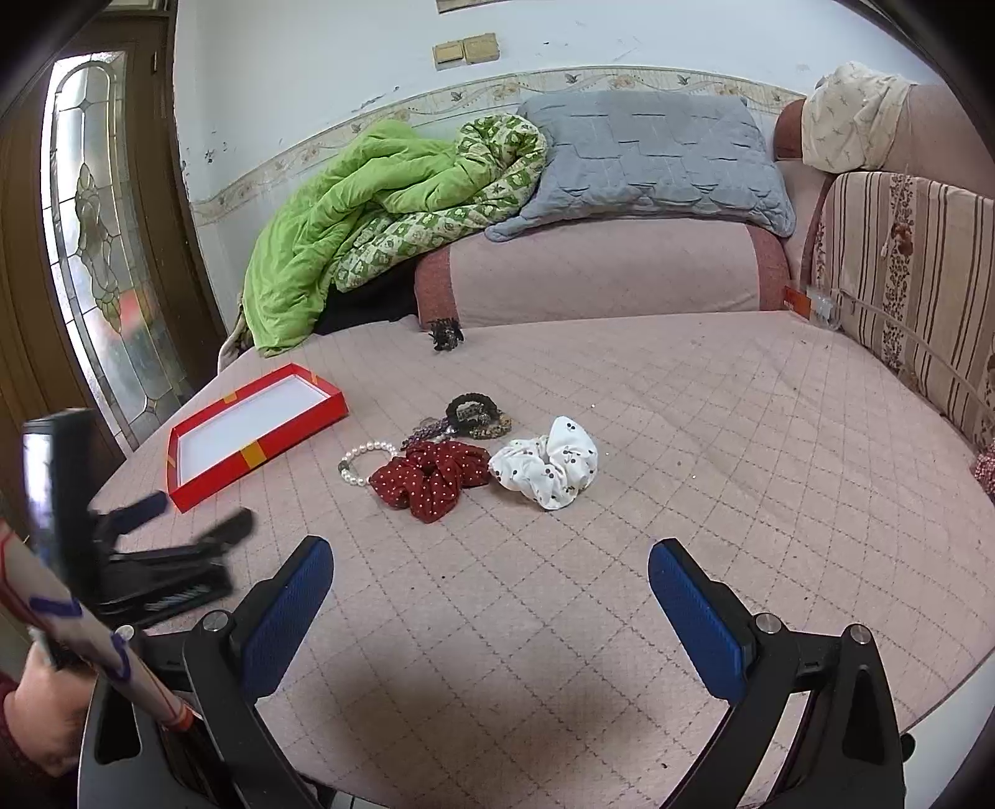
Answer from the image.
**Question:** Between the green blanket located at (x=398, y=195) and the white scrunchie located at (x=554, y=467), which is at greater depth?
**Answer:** the green blanket

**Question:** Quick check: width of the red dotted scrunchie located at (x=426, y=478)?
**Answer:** approx. 9 centimetres

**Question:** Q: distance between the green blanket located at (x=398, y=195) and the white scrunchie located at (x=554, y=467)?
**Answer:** approx. 73 centimetres

